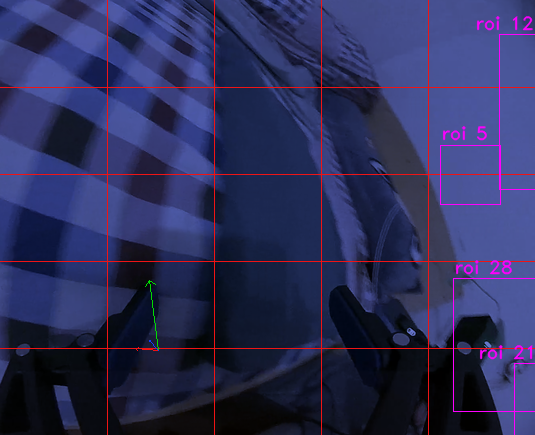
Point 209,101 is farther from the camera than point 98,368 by 12.4 cm.
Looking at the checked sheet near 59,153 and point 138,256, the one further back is point 138,256.
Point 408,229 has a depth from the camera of 73.7 cm.
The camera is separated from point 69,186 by 7.9 cm.
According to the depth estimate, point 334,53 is 84.4 cm from the camera.
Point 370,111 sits 123.6 cm from the camera.
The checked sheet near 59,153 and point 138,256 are 6.2 cm apart.
